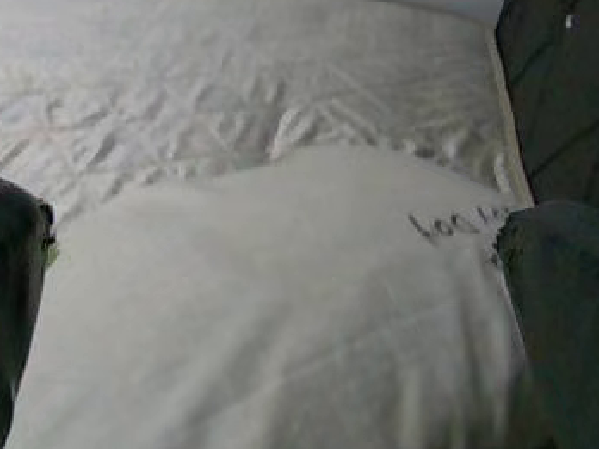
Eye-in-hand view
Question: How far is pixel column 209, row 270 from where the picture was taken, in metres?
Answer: ~0.413 m.

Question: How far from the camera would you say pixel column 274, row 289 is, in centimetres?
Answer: ~41.0 cm.

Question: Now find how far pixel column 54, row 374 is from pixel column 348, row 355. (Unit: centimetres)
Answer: ~15.6 cm.

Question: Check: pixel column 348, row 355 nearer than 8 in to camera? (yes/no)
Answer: No.

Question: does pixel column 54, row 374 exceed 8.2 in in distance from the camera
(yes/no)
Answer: Yes.

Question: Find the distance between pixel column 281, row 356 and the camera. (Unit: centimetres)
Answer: ~37.8 cm.

